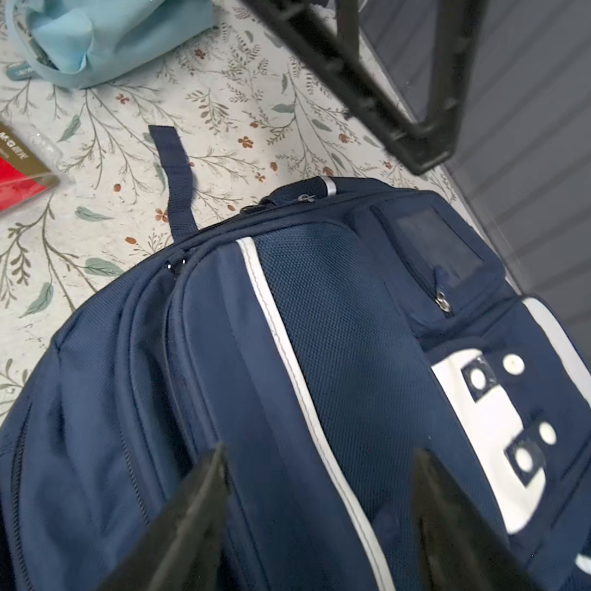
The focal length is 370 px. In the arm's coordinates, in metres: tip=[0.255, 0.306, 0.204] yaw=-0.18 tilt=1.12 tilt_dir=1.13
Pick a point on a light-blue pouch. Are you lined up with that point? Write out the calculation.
Light-blue pouch: at (112, 16)
Going straight down, the gripper lands at: (175, 502)
Offset right in the image ≈ -0.131 m
Offset up in the image ≈ 0.320 m
Image right, in the arm's axes = (cos(yaw), sin(yaw)) = (cos(-0.18), sin(-0.18)) = (0.984, -0.179)
Image up, in the arm's axes = (-sin(yaw), cos(yaw)) = (0.179, 0.984)
Move = offset right × image right + offset up × image up = -0.131 × (0.984, -0.179) + 0.320 × (0.179, 0.984) = (-0.072, 0.338) m
Goal = tip + move = (0.255, 0.306) + (-0.072, 0.338) = (0.183, 0.644) m
Length of the move = √((-0.072)² + 0.338²) = 0.346 m
Lined up (within 0.02 m)? 0.346 ≥ 0.02, so no
